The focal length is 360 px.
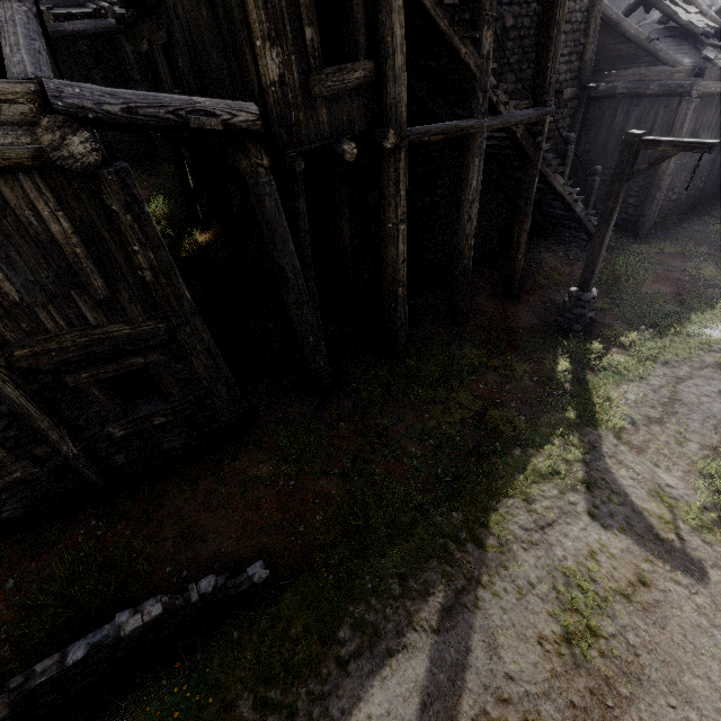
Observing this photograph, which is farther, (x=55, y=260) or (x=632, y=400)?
(x=632, y=400)

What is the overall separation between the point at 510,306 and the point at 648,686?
9.22 meters

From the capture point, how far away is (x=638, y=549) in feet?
17.7

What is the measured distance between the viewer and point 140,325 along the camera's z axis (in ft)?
18.5

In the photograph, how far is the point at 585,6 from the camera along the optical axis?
1084 centimetres

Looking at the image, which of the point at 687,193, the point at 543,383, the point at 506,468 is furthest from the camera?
the point at 687,193

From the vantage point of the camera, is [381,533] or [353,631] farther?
[381,533]

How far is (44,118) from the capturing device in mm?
4047

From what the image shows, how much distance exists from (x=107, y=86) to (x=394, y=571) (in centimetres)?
2349

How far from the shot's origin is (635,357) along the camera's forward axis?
897cm

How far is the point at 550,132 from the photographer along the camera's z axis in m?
12.4

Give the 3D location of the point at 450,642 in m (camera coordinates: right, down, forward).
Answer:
(1.12, 3.52, 4.50)

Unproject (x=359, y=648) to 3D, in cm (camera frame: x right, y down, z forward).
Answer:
(-1, 357, 447)

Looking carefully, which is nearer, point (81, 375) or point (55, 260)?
point (55, 260)

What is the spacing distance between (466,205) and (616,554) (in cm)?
761

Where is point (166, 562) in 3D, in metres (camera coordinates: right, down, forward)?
(-2.99, 3.11, 5.55)

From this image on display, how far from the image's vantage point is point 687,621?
4.64 metres

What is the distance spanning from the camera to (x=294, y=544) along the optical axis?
573 cm

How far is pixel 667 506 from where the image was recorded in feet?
19.4

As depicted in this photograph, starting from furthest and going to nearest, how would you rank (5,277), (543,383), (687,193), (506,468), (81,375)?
(687,193) > (543,383) > (506,468) > (81,375) > (5,277)

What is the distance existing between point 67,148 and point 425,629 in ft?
24.1

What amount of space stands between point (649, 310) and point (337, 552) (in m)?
11.4

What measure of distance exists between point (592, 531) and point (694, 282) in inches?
440
